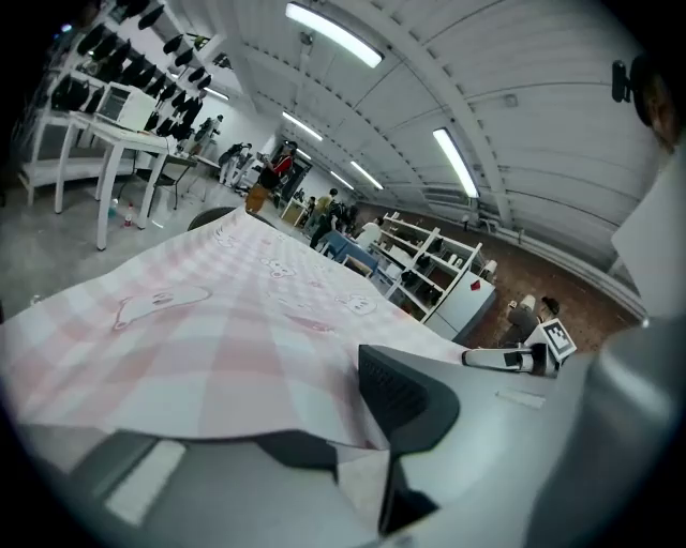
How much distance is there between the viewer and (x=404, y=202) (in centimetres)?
485.2

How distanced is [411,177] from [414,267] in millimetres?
2196

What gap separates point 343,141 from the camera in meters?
3.641

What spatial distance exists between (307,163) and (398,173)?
3.412 meters

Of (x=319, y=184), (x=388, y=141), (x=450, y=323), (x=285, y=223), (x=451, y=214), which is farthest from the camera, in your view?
(x=319, y=184)

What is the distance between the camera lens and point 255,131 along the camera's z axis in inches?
152.41

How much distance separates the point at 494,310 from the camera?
6.797ft

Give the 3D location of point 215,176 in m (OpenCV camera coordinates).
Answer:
(-3.988, -2.929, 3.786)

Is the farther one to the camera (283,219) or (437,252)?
(283,219)

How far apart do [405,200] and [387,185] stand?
0.759 metres

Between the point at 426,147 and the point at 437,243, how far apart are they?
1754 mm

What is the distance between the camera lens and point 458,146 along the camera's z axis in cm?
169.9

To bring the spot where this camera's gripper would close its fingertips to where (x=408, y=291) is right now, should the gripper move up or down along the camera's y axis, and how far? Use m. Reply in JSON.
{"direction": "down", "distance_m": 0.389}

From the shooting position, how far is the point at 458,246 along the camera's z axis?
253.3cm

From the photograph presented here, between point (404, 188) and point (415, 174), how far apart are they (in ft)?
3.058

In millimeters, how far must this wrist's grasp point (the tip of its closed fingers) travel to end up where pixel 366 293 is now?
524

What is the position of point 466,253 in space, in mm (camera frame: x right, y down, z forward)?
(2143, -311, 2470)

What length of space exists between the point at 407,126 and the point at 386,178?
2329mm

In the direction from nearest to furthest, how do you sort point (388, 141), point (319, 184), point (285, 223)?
point (388, 141) < point (285, 223) < point (319, 184)

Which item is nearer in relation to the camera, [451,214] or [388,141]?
[388,141]

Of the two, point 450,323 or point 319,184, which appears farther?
point 319,184

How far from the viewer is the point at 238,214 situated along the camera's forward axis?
464mm

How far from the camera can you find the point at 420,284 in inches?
128.64

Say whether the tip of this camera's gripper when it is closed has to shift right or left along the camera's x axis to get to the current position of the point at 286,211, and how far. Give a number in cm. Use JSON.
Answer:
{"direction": "left", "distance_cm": 184.7}

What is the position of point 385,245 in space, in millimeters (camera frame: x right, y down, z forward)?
(1059, -667, 4201)

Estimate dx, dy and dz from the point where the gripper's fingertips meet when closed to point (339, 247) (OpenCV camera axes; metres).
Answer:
(-0.087, -0.352, 1.973)

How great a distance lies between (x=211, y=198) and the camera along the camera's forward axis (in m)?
2.605
